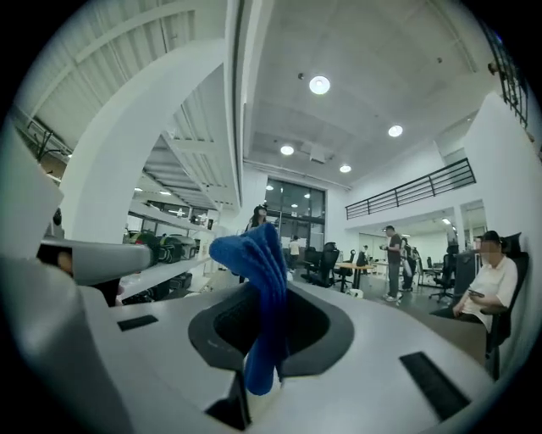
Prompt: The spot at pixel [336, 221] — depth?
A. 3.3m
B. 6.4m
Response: B

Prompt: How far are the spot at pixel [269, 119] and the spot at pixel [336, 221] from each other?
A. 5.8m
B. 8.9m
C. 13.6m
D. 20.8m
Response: A

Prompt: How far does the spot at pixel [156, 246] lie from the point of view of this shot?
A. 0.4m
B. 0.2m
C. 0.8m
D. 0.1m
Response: C

